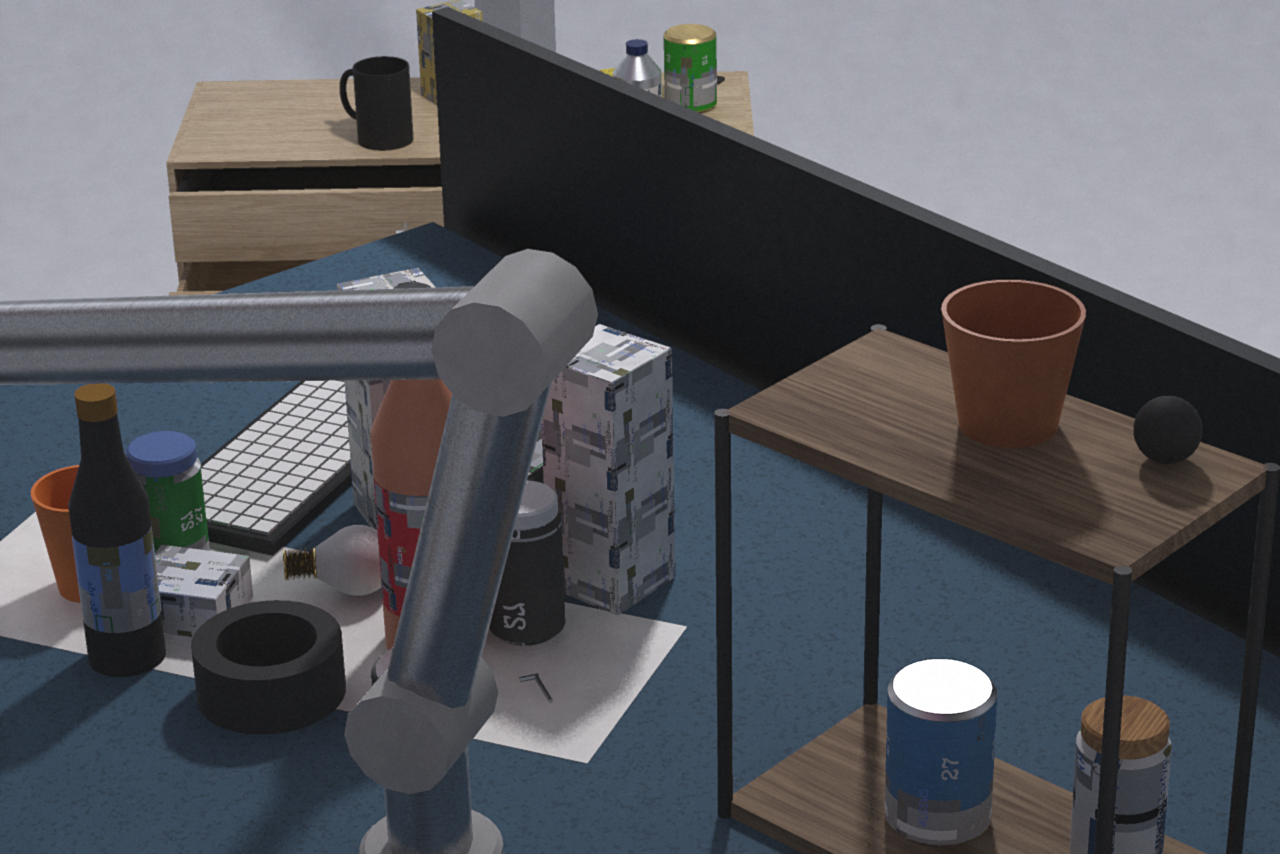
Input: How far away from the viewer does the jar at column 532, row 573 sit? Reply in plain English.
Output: 2.17 metres.
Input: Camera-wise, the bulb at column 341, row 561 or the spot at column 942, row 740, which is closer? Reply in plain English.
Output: It looks like the spot at column 942, row 740 is nearer.
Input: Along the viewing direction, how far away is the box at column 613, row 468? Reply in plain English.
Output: About 2.18 metres.
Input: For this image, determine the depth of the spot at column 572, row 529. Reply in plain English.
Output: 2.24 metres, roughly.
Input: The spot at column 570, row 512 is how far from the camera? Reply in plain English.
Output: Around 2.23 metres.
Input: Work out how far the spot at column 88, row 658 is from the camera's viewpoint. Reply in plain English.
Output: The depth is 2.19 metres.
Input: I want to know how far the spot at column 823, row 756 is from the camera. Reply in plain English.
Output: Maybe 2.04 metres.
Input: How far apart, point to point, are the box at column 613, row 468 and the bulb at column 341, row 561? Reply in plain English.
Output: 0.24 metres or so.
